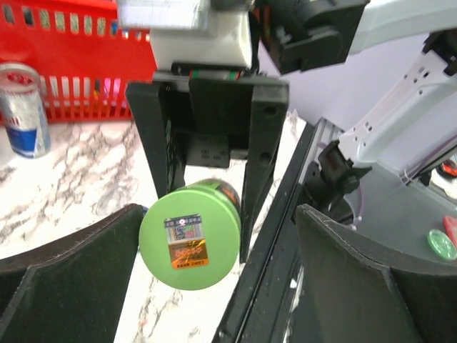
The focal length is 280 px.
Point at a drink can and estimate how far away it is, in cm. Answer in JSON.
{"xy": [21, 101], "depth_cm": 34.9}
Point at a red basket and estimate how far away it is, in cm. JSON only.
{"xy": [86, 61], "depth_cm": 39.5}
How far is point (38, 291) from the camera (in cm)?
6.9
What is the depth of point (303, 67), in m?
0.241
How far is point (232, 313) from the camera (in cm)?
41.1
